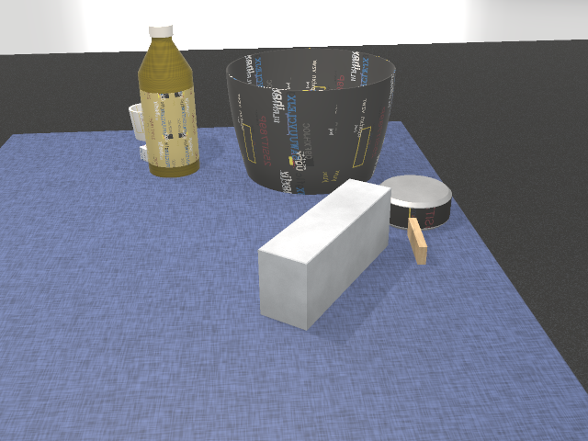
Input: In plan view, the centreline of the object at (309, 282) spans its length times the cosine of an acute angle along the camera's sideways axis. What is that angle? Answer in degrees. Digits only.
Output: 59
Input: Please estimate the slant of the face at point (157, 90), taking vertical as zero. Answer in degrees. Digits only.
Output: 0
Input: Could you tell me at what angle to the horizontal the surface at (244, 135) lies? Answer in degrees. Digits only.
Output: 81
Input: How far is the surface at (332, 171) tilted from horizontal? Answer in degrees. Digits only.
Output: 78
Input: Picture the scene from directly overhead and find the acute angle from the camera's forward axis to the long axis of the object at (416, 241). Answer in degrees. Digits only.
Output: 0
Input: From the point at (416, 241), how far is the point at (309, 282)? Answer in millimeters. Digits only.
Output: 167
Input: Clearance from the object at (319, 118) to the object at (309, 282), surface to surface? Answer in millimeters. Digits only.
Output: 96
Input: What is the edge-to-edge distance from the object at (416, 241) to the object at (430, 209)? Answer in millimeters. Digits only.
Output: 4
